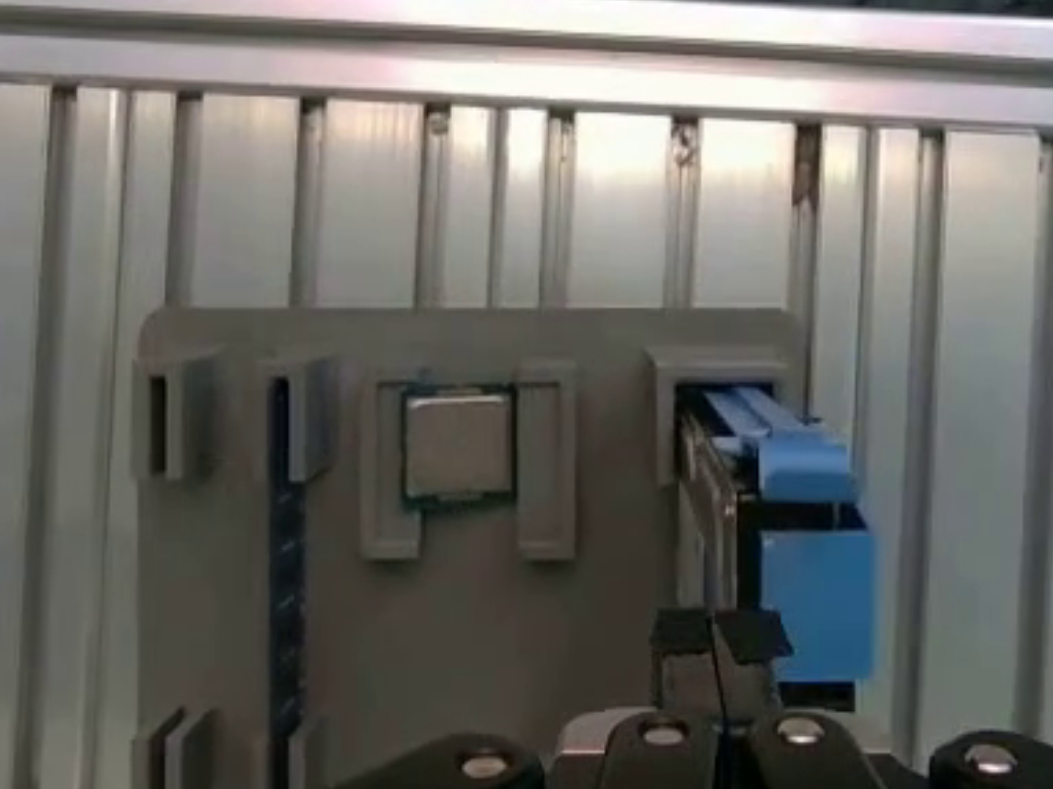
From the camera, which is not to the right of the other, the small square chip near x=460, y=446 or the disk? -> the small square chip
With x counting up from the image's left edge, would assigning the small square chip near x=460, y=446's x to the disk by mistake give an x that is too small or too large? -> too small
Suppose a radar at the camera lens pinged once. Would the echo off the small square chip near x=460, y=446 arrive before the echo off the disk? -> no
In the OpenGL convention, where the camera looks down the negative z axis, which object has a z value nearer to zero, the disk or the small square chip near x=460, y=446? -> the disk
